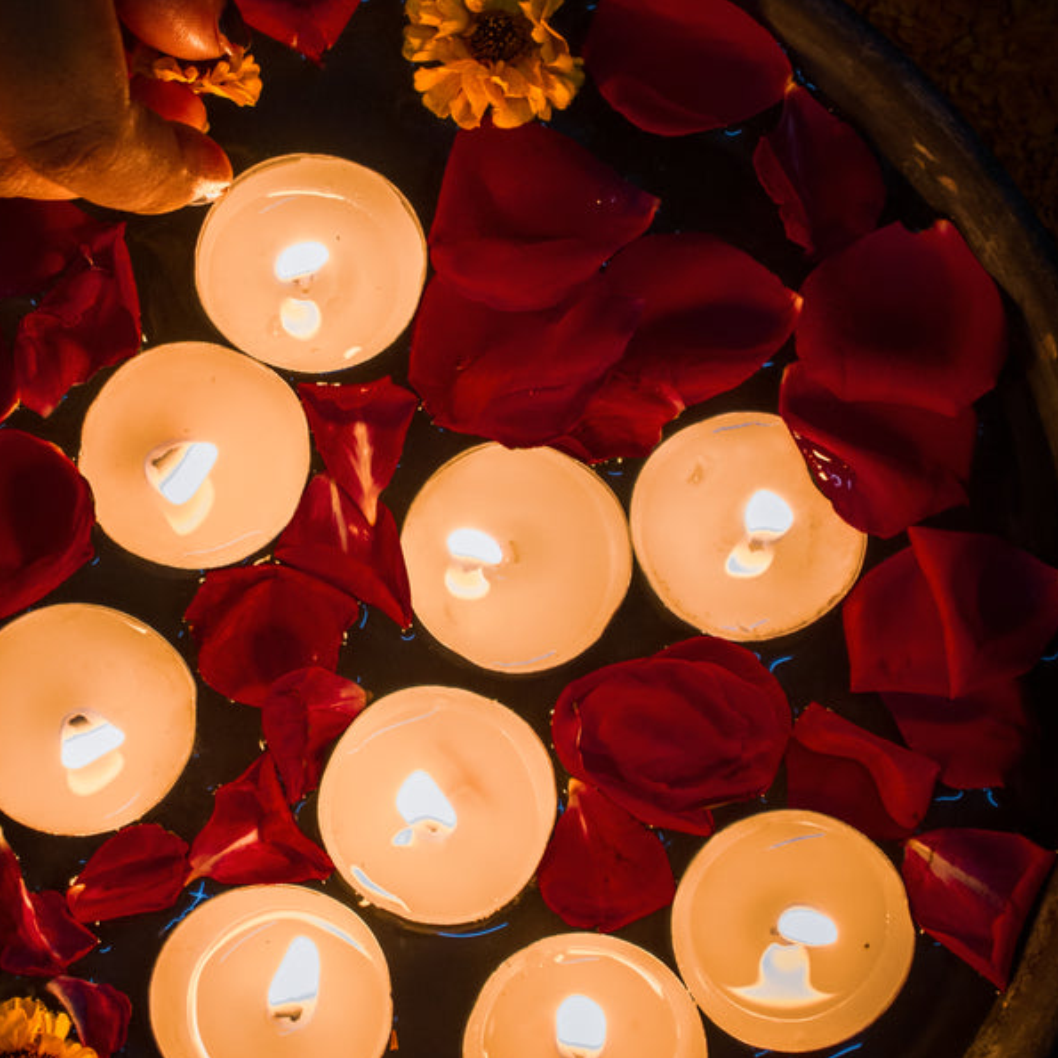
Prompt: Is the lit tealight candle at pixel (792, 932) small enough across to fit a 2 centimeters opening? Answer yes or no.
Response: no

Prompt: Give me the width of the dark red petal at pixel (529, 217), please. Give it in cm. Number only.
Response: 3.6

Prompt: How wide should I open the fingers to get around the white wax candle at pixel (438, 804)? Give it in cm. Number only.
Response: 3.8

